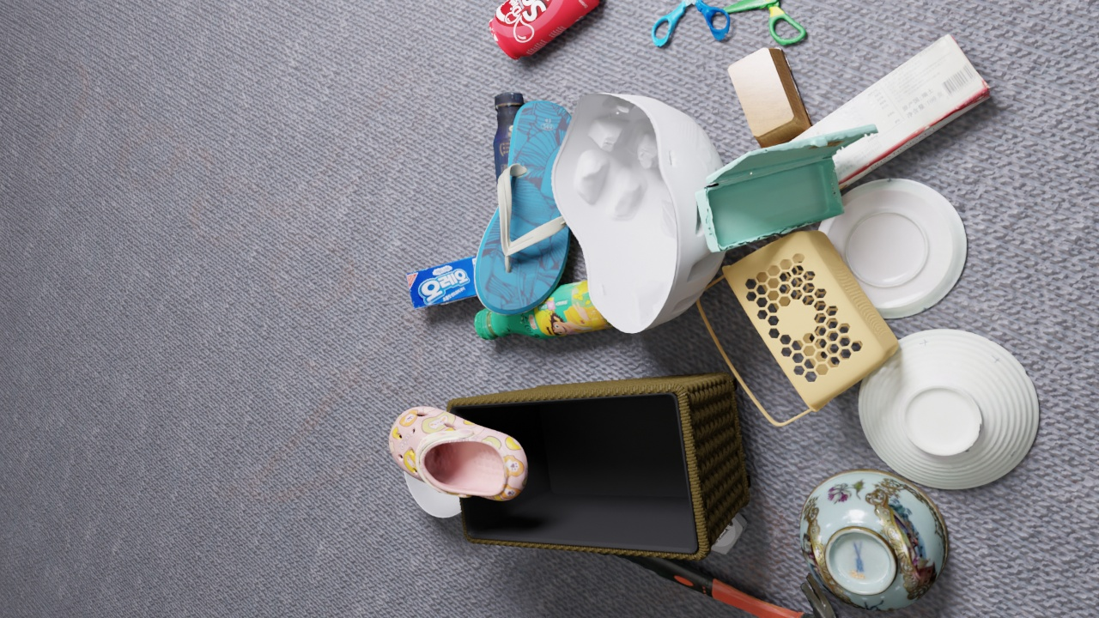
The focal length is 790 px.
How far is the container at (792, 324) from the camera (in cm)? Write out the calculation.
Opposite edges: (747, 255), (841, 394)
True size across the view ≈ 18.7 cm
Apparent size = √((841 - 747)² + (394 - 255)²) = 168 px
Depth = focal length · true size / apparent size = 790 · 18.7 / 168 = 87.9 cm
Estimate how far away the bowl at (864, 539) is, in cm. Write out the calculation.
Opposite edges: (800, 539), (948, 539)
True size across the view ≈ 16.4 cm
Apparent size = 948 - 800 = 148 px
Depth = focal length · true size / apparent size = 790 · 16.4 / 148 = 87.5 cm
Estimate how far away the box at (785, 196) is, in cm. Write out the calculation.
Opposite edges: (707, 181), (876, 130)
True size across the view ≈ 17.8 cm
Apparent size = √((876 - 707)² + (181 - 130)²) = 177 px
Depth = focal length · true size / apparent size = 790 · 17.8 / 177 = 79.4 cm
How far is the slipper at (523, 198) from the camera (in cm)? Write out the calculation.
Opposite edges: (563, 106), (506, 314)
True size across the view ≈ 27.9 cm
Apparent size = √((563 - 506)² + (314 - 106)²) = 216 px
Depth = focal length · true size / apparent size = 790 · 27.9 / 216 = 102.0 cm
